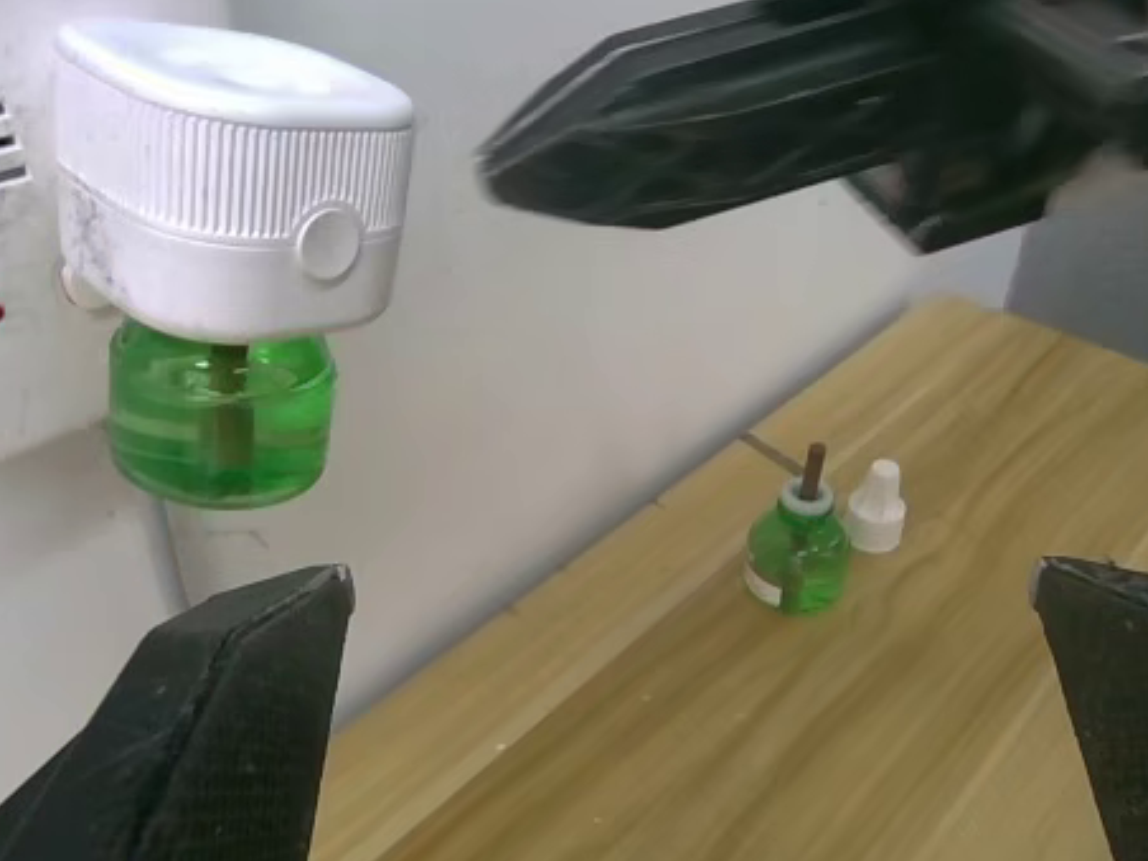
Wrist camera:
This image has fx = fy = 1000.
When the green bottle located at (222,427) and the small white cap located at (877,511) are slid together sideways, which edge of the small white cap located at (877,511) makes contact, left or right?
[A] right [B] left
B
If this photo were flipped left to right, would the green bottle located at (222,427) appear to the left or right of the small white cap located at (877,511)?
[A] right [B] left
A
For an observer way out past the small white cap located at (877,511) and the green bottle located at (222,427), facing the camera, which would be the background object, the small white cap located at (877,511) or the green bottle located at (222,427)?
[A] the small white cap [B] the green bottle
B
